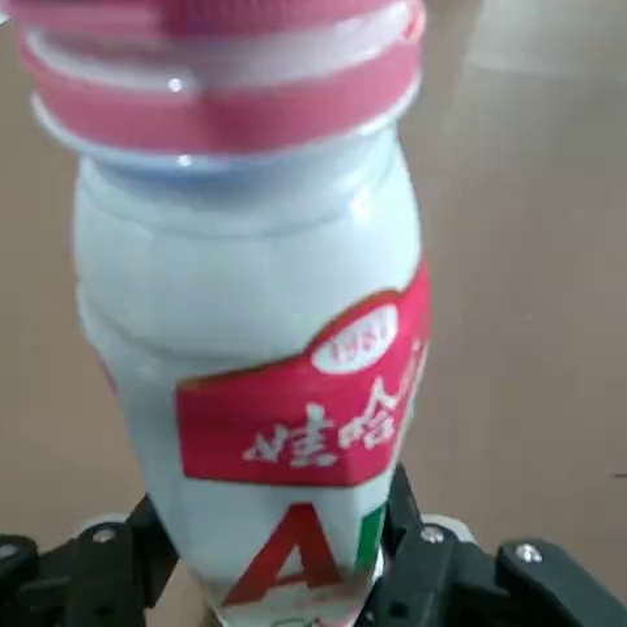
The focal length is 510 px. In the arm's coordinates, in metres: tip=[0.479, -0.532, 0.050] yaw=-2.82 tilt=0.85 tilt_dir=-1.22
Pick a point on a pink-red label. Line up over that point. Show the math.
Pink-red label: pixel (312, 418)
Going straight down, the gripper lands at: (299, 539)
Error right in the image: about 0.013 m
Error up in the image: about -0.031 m (measured in the arm's xy plane; from this camera angle, the point appears above the landing spot)
Image right, in the arm's axes = (cos(yaw), sin(yaw)) = (cos(-2.82), sin(-2.82)) = (-0.949, -0.316)
Image up, in the arm's axes = (-sin(yaw), cos(yaw)) = (0.316, -0.949)
Move = error right * image right + error up * image up = 0.013 * (-0.949, -0.316) + (-0.031) * (0.316, -0.949) = (-0.022, 0.025) m
Goal = tip + move = (0.479, -0.532) + (-0.022, 0.025) = (0.457, -0.507) m
Distance to move = sqrt((-0.022)^2 + 0.025^2) = 0.033 m
Already lined up (within 0.02 m)? 0.033 >= 0.02, so no
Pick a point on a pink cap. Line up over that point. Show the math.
Pink cap: pixel (214, 67)
Going straight down, the gripper lands at: (299, 539)
Error right in the image: about 0.006 m (measured in the arm's xy plane; from this camera angle, the point appears left of the landing spot)
Error up in the image: about -0.018 m (measured in the arm's xy plane; from this camera angle, the point appears above the landing spot)
Image right, in the arm's axes = (cos(yaw), sin(yaw)) = (cos(-2.82), sin(-2.82)) = (-0.949, -0.316)
Image up, in the arm's axes = (-sin(yaw), cos(yaw)) = (0.316, -0.949)
Move = error right * image right + error up * image up = 0.006 * (-0.949, -0.316) + (-0.018) * (0.316, -0.949) = (-0.011, 0.015) m
Goal = tip + move = (0.479, -0.532) + (-0.011, 0.015) = (0.468, -0.517) m
Distance to move = sqrt((-0.011)^2 + 0.015^2) = 0.019 m
Already lined up (within 0.02 m)? 0.019 < 0.02, so yes
